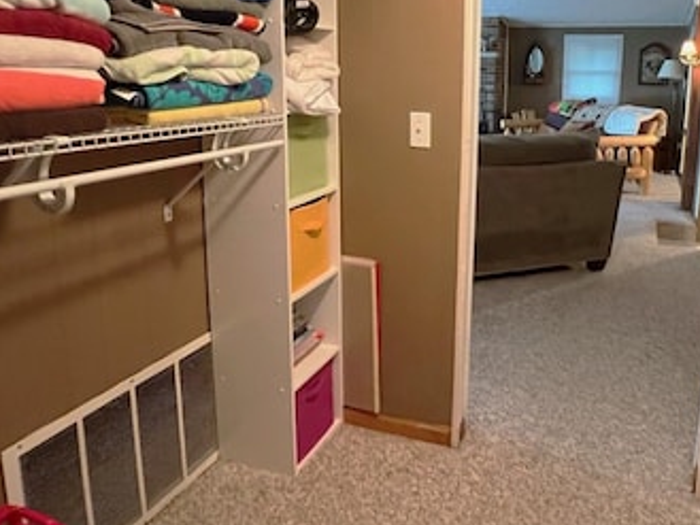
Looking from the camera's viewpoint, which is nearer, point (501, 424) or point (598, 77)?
point (501, 424)

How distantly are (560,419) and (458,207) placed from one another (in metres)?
1.00

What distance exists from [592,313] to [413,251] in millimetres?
1593

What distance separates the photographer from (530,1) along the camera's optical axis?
23.8 feet

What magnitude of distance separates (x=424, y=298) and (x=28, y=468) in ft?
3.67

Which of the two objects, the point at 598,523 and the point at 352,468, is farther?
the point at 352,468

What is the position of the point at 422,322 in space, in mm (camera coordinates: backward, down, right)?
(-2064, 201, 280)

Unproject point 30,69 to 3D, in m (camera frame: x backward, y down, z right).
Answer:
(-1.07, -0.34, -0.53)

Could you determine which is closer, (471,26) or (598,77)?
(471,26)

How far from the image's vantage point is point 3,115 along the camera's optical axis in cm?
106

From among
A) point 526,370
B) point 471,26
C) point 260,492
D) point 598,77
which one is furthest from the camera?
point 598,77

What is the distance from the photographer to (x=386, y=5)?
174 cm

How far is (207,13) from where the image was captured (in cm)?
139

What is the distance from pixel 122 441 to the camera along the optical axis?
183 centimetres

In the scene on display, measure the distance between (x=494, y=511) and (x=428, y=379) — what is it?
48 cm

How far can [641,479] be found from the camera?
1.88m

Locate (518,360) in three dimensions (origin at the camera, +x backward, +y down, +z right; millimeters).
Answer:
(-2666, 453, 813)

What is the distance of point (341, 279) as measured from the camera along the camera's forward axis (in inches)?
84.6

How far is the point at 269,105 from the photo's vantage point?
162 cm

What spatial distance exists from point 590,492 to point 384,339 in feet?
2.82

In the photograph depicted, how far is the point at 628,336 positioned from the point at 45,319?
2451 millimetres

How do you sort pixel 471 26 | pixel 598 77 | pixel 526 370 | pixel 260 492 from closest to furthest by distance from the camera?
pixel 471 26 → pixel 260 492 → pixel 526 370 → pixel 598 77

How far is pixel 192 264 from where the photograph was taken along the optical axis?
192cm
